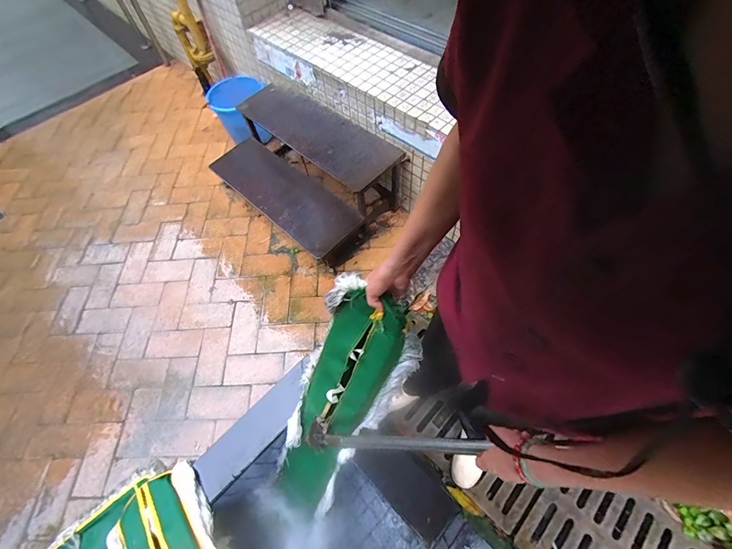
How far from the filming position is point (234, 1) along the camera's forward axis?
1.479m

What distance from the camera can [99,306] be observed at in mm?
1458

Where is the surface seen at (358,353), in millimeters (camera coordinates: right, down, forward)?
(-14, 160, 689)

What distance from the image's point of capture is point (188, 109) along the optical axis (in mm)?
1995

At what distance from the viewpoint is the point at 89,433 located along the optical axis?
120.5cm

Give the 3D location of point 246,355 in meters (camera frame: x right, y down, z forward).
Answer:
(-0.459, 0.312, 1.304)

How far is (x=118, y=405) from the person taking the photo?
124.3 centimetres

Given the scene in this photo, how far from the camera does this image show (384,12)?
148.7 cm

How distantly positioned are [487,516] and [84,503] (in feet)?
4.249

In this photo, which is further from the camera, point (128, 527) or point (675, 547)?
point (675, 547)

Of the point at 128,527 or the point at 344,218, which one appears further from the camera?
the point at 344,218

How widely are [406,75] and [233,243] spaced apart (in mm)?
1020

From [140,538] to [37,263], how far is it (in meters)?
1.453

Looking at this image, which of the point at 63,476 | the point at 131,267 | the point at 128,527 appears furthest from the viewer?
the point at 131,267

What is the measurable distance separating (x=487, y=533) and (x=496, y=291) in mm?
1071

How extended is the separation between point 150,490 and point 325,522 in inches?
19.44

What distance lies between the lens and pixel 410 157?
1312mm

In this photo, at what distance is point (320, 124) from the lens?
145.1cm

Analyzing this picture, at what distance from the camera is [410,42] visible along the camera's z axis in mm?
1401

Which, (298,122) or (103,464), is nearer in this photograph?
(103,464)

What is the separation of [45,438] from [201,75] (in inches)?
71.96

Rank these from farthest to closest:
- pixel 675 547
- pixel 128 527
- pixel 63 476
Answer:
pixel 63 476, pixel 675 547, pixel 128 527

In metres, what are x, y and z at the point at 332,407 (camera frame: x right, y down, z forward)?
(-0.076, 0.305, 0.777)
